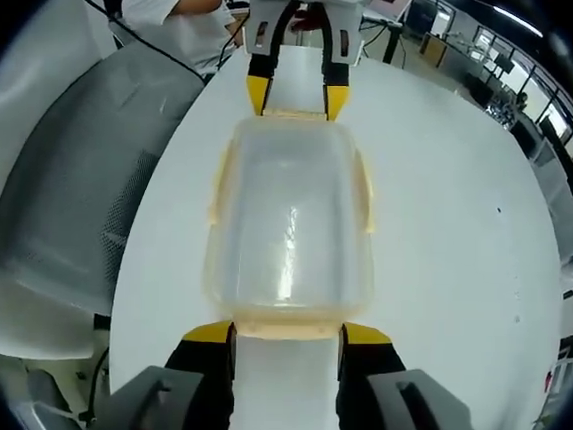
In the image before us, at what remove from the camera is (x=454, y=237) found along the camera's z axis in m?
0.220

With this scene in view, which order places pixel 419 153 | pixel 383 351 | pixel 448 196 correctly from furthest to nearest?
pixel 419 153, pixel 448 196, pixel 383 351

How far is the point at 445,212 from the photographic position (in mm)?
236

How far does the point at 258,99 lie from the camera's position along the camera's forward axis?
18.3 centimetres

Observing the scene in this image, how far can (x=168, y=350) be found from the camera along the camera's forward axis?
14.8 centimetres

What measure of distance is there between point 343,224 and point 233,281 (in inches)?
4.91

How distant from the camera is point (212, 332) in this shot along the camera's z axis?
86mm

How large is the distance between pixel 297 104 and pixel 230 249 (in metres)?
0.253

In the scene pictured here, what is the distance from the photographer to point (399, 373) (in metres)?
0.050

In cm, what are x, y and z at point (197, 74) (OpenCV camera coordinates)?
(-17.9, -29.0, 33.3)

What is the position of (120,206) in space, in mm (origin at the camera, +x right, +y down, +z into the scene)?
(-215, -13, 212)

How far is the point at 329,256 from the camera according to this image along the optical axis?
201 mm

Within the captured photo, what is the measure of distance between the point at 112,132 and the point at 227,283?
24.9 cm

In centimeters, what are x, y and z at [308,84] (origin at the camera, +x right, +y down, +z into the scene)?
(4.3, -25.1, 34.8)

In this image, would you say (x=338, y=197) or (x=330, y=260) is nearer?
(x=330, y=260)

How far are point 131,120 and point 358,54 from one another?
0.299 m

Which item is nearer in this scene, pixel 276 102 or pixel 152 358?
pixel 152 358

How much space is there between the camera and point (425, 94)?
1.320 feet

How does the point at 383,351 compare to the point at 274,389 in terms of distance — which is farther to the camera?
the point at 274,389

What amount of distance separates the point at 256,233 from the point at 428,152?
0.309 m

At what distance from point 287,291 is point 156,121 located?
31.1cm

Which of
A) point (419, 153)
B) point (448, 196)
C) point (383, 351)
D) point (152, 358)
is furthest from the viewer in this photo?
point (419, 153)

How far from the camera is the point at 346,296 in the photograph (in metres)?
0.184
